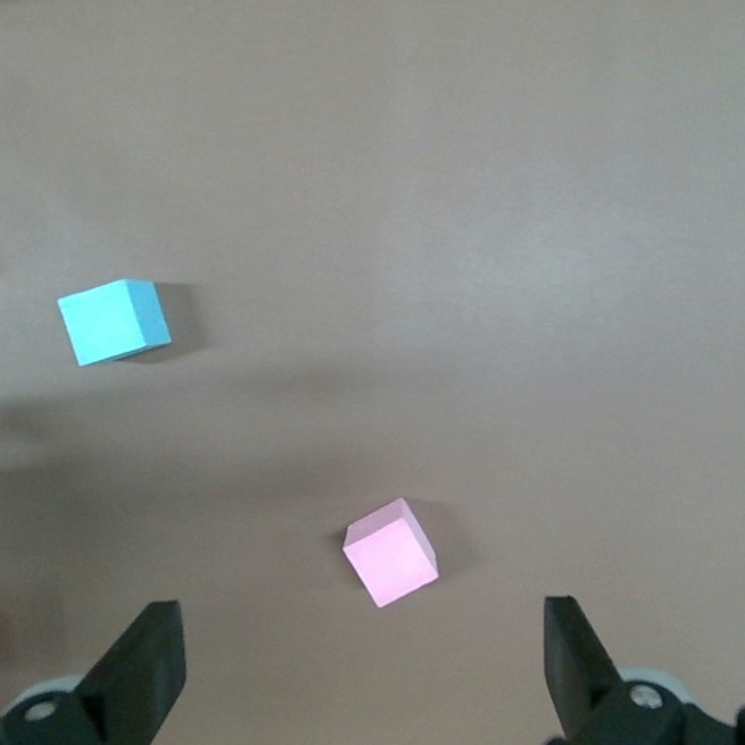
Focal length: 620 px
- If the picture loses rows of pixels from its bottom, does the pink block at <392, 552> outlast the light blue block at <113, 320>?
= no
- If the light blue block at <113, 320> is dragged toward the pink block at <392, 552>, which side of the light blue block at <113, 320> leads, left or right?
= right
- Which side of the photo, bottom or top, should a crop start from so that the pink block at <392, 552> disappears before the light blue block at <113, 320>?
= bottom
- Which way should a wrist camera swing, right or left, to re-center its view from the light blue block at <113, 320> to the pink block at <392, 552>?
= right
